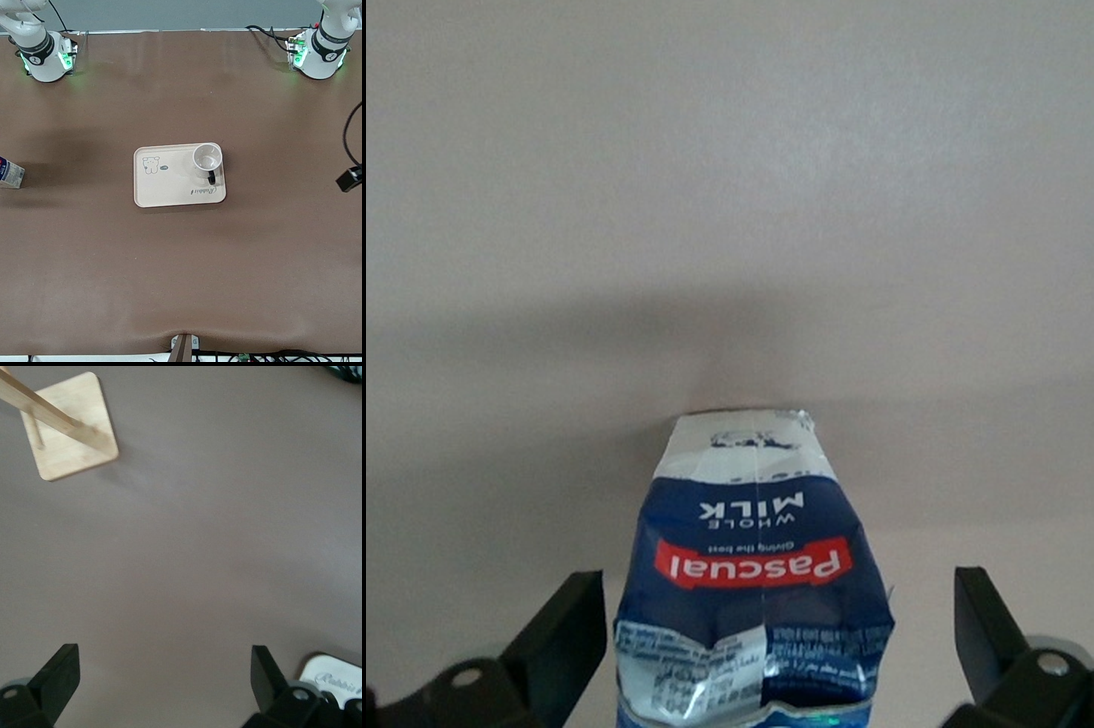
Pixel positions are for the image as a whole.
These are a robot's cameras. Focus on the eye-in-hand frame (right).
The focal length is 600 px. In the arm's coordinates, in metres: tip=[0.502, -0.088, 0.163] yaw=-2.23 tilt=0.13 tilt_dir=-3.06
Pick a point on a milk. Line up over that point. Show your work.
Milk: pixel (753, 598)
Where the gripper would land: (779, 578)
Offset right in the image: about -0.007 m
Offset up in the image: about 0.004 m
Image right, in the arm's axes = (cos(yaw), sin(yaw)) = (cos(-2.23), sin(-2.23)) = (-0.612, -0.790)
Image up, in the arm's axes = (-sin(yaw), cos(yaw)) = (0.790, -0.612)
Move = offset right * image right + offset up * image up = -0.007 * (-0.612, -0.790) + 0.004 * (0.790, -0.612) = (0.007, 0.003) m
Goal = tip + move = (0.502, -0.088) + (0.007, 0.003) = (0.509, -0.085) m
Length of the move = sqrt(0.007^2 + 0.003^2) = 0.008 m
Lined up already (within 0.02 m)? 0.008 < 0.02, so yes
